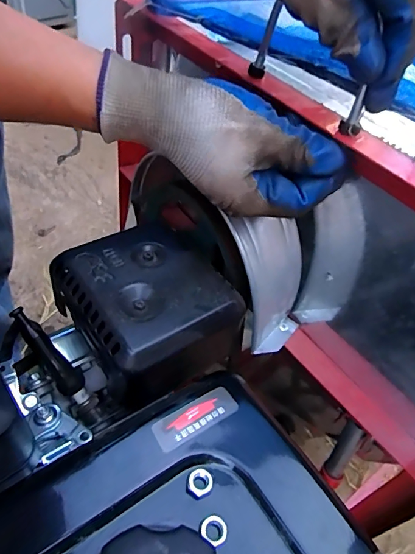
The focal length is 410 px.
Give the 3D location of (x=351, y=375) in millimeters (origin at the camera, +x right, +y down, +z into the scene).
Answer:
(129, 89, 372)

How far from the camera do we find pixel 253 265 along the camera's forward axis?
12.75 inches

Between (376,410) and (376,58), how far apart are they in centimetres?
27.1

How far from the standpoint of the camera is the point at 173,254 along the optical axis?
13.04 inches

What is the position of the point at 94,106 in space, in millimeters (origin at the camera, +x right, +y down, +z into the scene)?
(-66, -99, 239)

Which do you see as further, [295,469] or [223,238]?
[223,238]

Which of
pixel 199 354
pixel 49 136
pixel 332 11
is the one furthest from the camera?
pixel 49 136

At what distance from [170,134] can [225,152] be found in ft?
0.12

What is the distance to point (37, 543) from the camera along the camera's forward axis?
19.5 centimetres

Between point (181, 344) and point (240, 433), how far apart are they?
73mm

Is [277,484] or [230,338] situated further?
[230,338]

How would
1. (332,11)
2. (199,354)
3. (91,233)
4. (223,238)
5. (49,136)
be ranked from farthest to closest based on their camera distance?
(49,136) → (91,233) → (199,354) → (223,238) → (332,11)

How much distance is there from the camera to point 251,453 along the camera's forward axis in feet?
0.78

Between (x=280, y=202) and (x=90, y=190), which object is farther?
(x=90, y=190)

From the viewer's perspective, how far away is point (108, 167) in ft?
4.46

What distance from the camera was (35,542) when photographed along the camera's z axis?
195 mm

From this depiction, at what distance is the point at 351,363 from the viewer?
0.38 m

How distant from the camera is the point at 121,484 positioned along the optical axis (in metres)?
0.21

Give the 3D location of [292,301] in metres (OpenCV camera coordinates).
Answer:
(0.081, 0.023, 0.391)

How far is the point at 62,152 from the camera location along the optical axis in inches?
53.72

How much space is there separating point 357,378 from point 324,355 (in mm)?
34

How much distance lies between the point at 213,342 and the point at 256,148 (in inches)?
7.78

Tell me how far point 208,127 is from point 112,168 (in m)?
1.19
